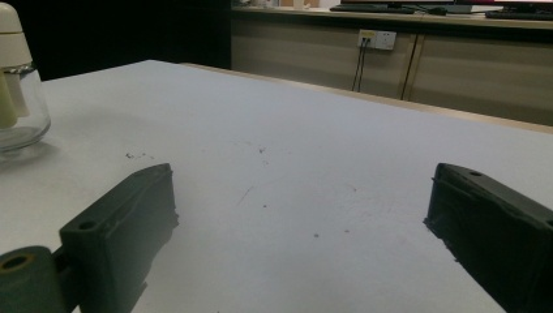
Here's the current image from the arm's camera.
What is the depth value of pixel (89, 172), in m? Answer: The depth is 0.254 m.
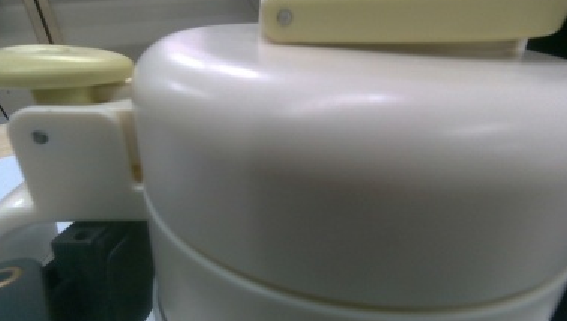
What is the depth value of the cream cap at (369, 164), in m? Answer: The depth is 0.042 m.
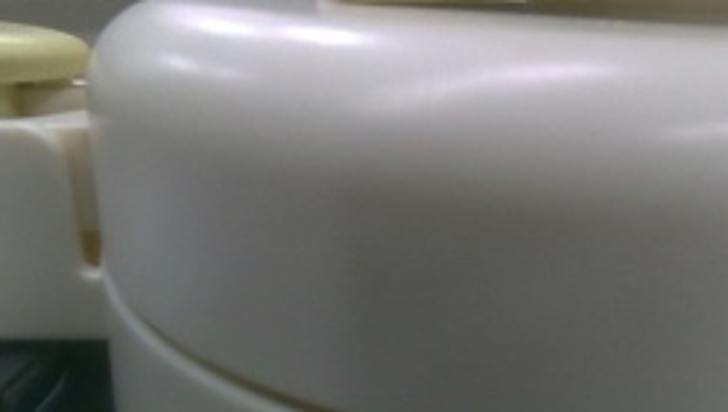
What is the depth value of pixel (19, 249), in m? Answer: The depth is 0.065 m.
